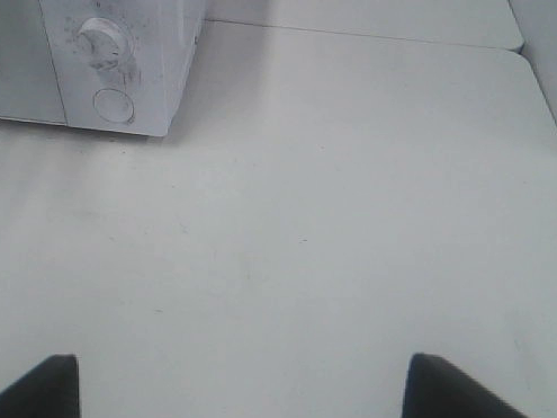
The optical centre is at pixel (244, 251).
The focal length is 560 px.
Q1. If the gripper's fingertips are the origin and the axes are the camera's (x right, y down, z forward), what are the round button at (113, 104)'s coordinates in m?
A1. (-0.114, -0.157, 0.373)

